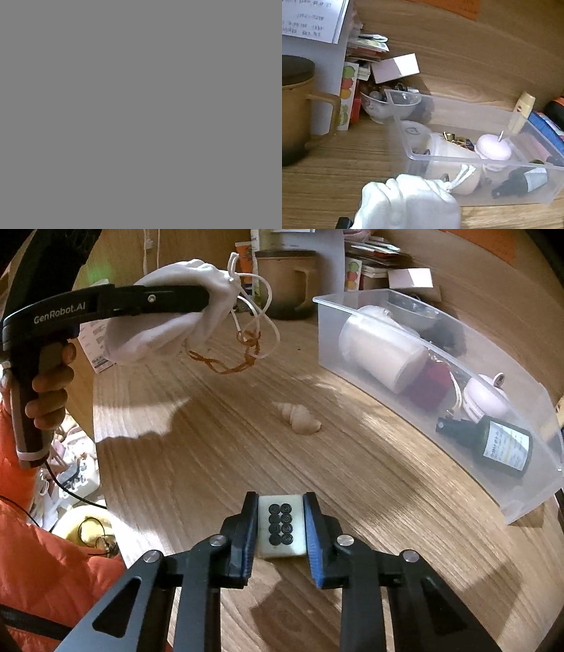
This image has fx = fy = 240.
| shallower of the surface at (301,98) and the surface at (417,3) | the surface at (301,98) |
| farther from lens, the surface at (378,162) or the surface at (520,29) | the surface at (520,29) |
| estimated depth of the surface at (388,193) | 9.0cm |
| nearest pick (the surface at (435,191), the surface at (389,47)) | the surface at (435,191) |
